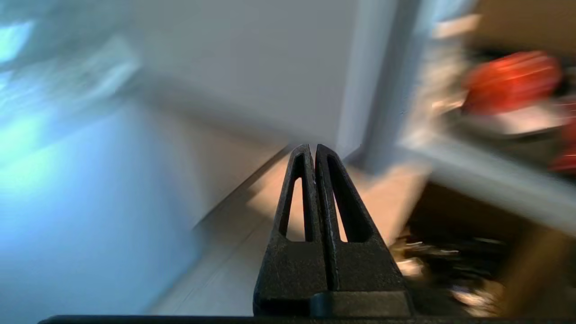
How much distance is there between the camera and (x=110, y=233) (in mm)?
733

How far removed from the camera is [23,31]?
453mm

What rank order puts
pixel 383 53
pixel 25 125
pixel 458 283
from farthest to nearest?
pixel 458 283 → pixel 25 125 → pixel 383 53

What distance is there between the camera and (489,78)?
1.398 feet

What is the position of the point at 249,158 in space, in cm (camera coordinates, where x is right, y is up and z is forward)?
(-17.7, 1.8, 126.9)

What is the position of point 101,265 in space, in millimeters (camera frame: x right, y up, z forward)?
(-490, -268, 749)

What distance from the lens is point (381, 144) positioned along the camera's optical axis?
13.78 inches

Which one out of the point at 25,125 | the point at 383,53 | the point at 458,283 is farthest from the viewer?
the point at 458,283

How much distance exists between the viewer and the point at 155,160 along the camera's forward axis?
763 millimetres

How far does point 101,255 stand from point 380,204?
1.105 metres

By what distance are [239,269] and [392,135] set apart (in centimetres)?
96.3

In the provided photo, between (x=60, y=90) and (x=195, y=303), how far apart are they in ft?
2.692

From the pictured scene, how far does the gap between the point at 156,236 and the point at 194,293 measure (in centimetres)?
31.8

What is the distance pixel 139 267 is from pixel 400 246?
93.8 cm

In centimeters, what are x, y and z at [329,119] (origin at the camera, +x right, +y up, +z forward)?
(4.6, 5.0, 33.4)

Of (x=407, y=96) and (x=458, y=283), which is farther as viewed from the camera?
(x=458, y=283)

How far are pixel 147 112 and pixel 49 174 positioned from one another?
23.3 cm

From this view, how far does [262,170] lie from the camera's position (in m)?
1.470

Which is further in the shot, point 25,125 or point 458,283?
point 458,283

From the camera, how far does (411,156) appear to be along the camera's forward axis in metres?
0.372

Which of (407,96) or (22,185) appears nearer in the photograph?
(407,96)

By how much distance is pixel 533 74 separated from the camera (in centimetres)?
39.4

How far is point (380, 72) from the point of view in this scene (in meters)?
0.305
